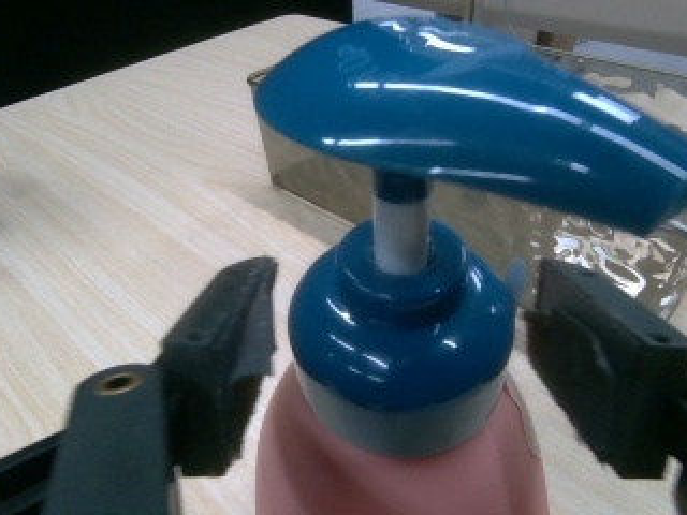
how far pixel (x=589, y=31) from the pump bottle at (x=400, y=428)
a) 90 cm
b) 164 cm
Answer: b
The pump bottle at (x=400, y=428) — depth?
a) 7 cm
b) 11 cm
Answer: a
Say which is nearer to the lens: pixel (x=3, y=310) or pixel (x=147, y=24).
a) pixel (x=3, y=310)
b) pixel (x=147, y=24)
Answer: a
